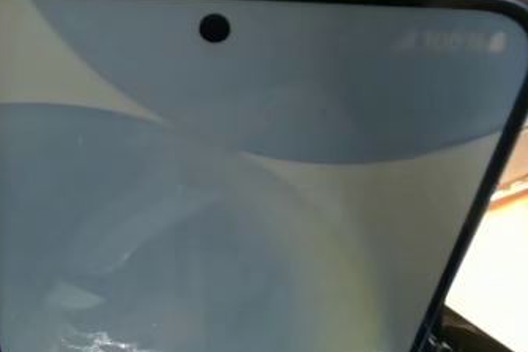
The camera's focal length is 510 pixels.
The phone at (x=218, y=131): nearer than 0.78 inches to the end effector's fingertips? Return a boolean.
False
